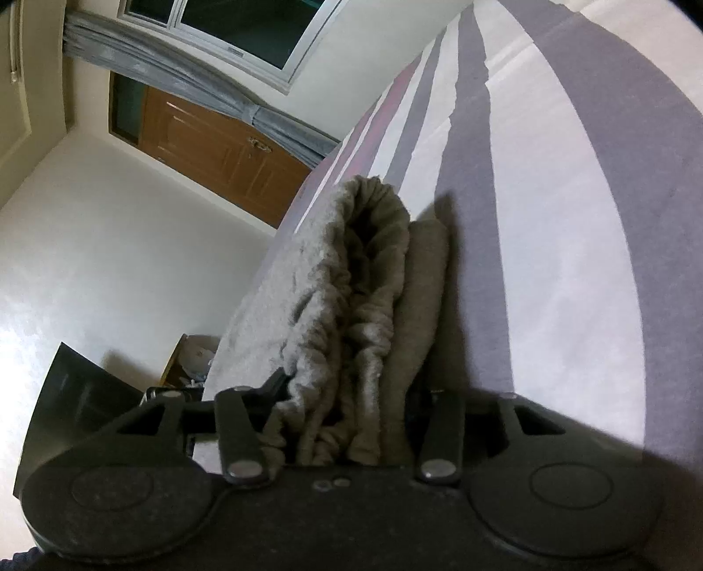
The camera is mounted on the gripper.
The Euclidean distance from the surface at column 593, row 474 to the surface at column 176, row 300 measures 237 cm.
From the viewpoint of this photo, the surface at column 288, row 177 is 208 cm away.
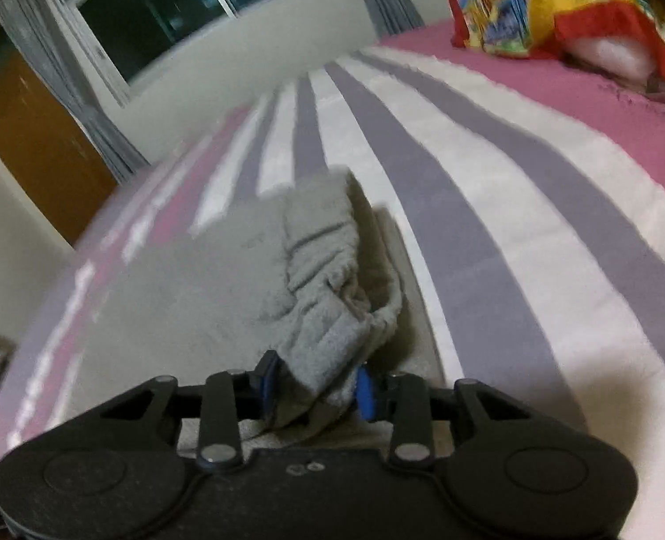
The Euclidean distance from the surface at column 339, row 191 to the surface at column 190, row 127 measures 189 cm.
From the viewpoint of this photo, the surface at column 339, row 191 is 19 cm away.
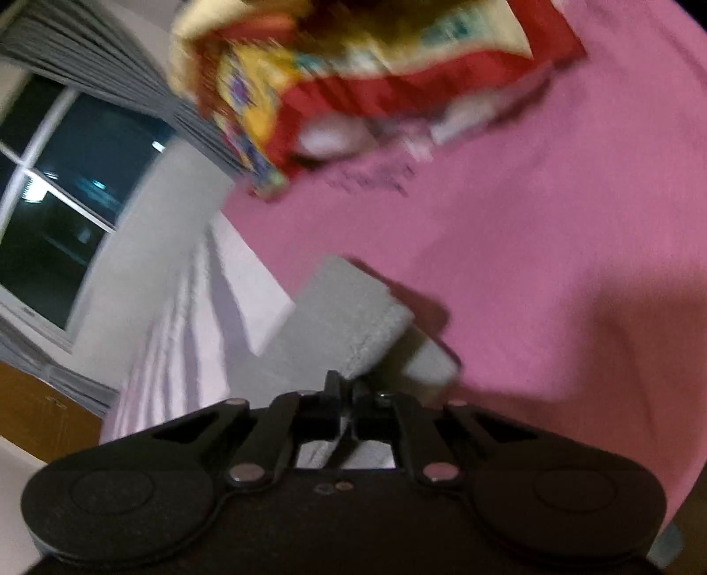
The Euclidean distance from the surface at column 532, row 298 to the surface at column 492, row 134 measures 16 cm.
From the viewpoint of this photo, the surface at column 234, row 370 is 33 cm away.
